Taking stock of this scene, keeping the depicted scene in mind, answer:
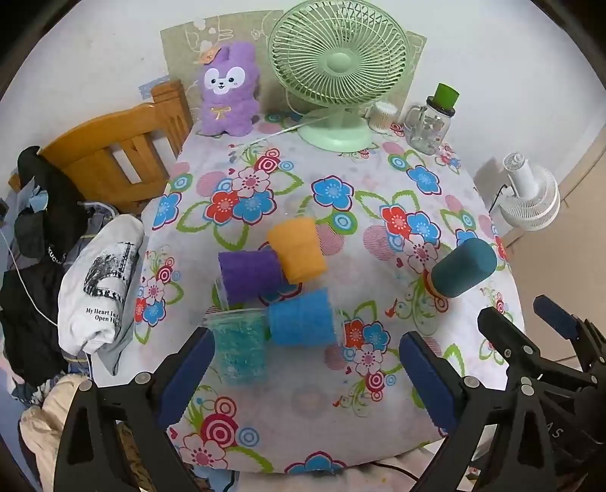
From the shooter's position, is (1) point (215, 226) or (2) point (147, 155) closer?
(1) point (215, 226)

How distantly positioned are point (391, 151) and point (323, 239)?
0.979ft

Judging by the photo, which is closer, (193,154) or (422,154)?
(193,154)

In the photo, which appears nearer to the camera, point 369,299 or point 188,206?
point 369,299

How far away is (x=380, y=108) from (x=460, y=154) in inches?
16.50

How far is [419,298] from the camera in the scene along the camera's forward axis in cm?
32.1

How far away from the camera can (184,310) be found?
0.959 ft

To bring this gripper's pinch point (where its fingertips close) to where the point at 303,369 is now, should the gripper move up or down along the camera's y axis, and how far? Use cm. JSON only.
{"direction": "down", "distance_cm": 9.9}

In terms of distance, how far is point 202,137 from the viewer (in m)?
0.448

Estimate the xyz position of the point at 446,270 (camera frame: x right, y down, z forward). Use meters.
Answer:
(0.199, 0.009, 0.286)

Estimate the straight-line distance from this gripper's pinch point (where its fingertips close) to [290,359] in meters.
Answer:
0.171

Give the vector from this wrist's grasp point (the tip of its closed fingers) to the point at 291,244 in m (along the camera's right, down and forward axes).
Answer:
(-0.017, -0.058, 0.150)

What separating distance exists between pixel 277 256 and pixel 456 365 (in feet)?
1.034

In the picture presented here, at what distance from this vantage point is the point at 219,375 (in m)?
0.261

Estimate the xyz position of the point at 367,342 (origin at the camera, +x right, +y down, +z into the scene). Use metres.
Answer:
(0.083, 0.105, 0.292)

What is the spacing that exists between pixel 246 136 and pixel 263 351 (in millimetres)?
442

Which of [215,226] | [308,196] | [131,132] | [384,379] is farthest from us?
[131,132]

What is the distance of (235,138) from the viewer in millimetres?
448

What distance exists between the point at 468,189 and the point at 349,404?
529 millimetres

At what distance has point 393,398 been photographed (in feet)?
0.852

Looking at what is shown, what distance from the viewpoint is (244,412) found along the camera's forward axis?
243 mm

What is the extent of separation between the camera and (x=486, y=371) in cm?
27.3

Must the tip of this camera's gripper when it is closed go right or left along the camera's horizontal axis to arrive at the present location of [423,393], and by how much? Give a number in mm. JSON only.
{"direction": "right", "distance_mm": 51}

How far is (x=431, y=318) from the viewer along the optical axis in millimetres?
309

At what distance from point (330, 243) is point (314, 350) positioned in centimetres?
15.8

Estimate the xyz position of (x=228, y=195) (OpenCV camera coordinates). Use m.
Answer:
(-0.134, -0.120, 0.379)

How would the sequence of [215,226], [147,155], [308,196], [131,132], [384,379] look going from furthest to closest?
[147,155] > [131,132] > [308,196] > [215,226] > [384,379]
